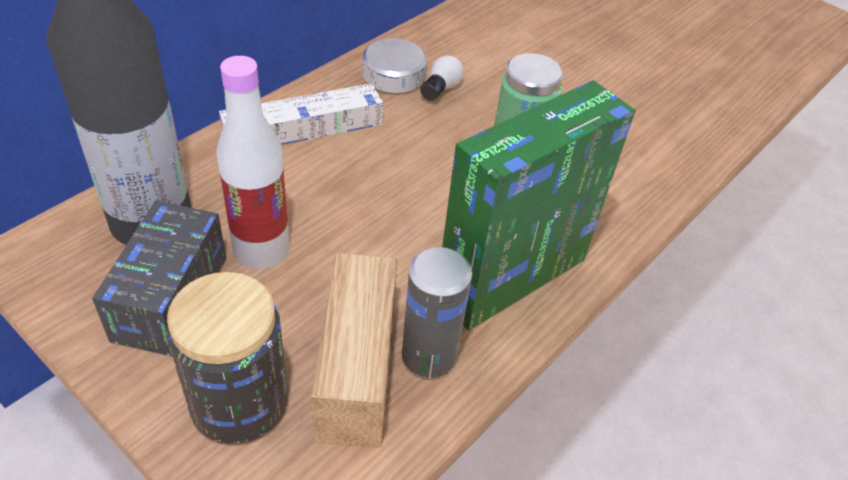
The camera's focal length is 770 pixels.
* **the bottle at pixel 251,171 to the bulb at pixel 442,77 straight line:** 377 mm.
* **camera range to the can at pixel 394,65:** 1006 mm.
* **measured depth of point 155,287:** 694 mm.
* **distance from the can at pixel 394,65 to point 504,91:** 202 mm.
* **depth of point 215,353:** 573 mm.
* **the bulb at pixel 442,77 range from camera:** 1001 mm.
* **the bottle at pixel 251,171 z-depth:** 705 mm.
